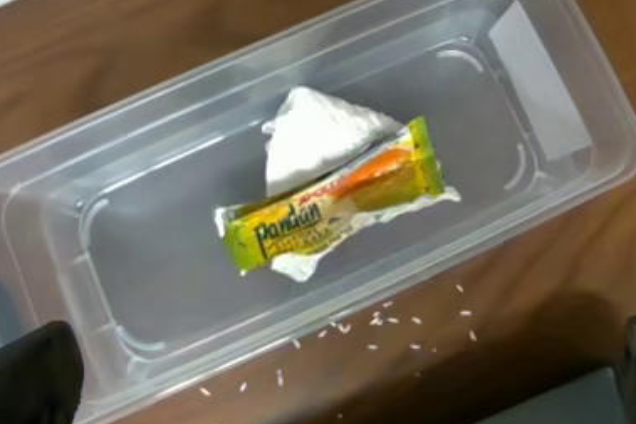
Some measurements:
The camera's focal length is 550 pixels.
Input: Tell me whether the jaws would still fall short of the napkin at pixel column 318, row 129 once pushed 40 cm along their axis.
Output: no
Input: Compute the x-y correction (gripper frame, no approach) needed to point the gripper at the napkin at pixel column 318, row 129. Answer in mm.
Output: 13 mm left, 38 mm down
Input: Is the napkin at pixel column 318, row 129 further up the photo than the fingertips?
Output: yes
